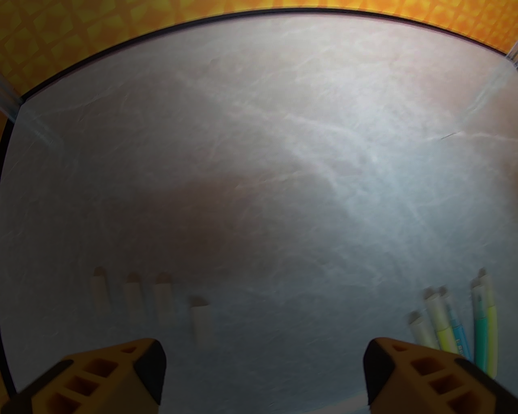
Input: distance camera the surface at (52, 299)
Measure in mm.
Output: 211
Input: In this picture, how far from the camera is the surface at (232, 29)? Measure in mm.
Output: 302
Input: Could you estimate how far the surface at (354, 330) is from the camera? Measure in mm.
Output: 203
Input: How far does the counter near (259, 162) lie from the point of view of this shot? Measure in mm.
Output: 244
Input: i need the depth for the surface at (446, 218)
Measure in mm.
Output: 227
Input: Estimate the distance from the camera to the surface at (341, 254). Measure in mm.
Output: 221
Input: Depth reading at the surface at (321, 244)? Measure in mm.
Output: 224
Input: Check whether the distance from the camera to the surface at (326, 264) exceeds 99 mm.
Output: yes
